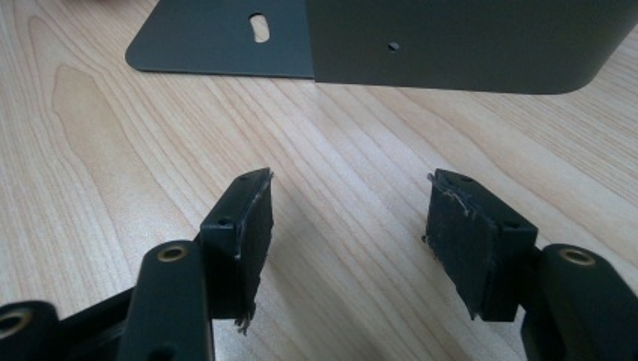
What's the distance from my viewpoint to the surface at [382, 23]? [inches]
Somewhere near 4.6 inches.

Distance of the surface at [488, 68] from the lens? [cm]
The depth is 12.7 centimeters.

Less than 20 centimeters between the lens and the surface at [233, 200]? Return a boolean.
True

